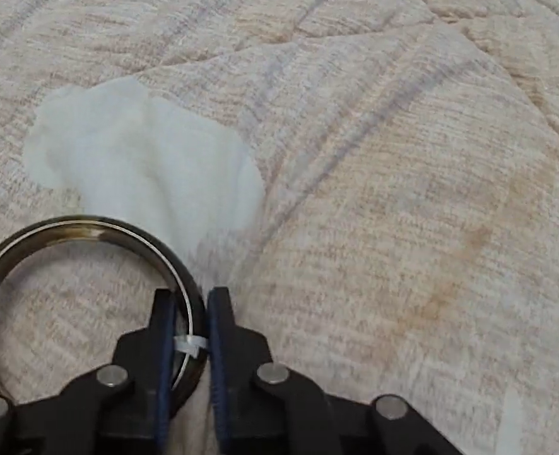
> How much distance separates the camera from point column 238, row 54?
Approx. 15.3 centimetres
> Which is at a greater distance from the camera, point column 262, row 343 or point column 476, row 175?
Point column 476, row 175
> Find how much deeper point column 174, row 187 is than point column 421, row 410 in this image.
Approx. 3.0 centimetres
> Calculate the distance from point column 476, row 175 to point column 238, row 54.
Approx. 10.7 centimetres
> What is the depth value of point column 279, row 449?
Approx. 7.0 centimetres
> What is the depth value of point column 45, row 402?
Approx. 6.3 centimetres
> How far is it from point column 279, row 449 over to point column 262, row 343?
Approx. 3.0 centimetres
